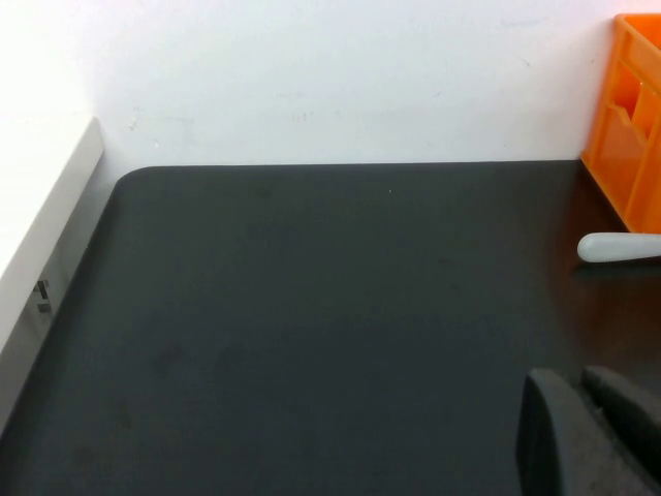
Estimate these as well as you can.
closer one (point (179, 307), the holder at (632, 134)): point (179, 307)
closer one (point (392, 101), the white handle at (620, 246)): the white handle at (620, 246)
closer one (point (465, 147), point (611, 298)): point (611, 298)
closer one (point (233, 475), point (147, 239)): point (233, 475)
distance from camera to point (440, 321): 0.406 m
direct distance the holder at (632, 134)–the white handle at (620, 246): 0.098 m
